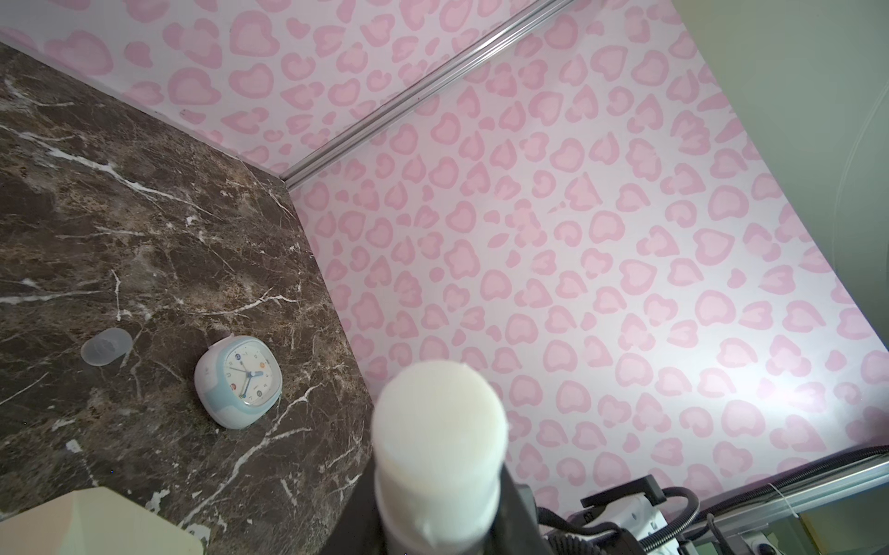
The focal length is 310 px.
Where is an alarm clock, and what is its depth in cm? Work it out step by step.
Position in the image: (239, 371)
Endpoints: (212, 345), (263, 414)
Span in pixels = √((263 − 212)² + (414 − 345)²) = 86 px
Real span ≈ 9.7 cm
Depth = focal length × real span / span in pixels = 310 × 9.7 / 86 = 35.0 cm
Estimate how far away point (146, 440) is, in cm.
29.4
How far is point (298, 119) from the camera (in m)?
0.662
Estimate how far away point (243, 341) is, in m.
0.398
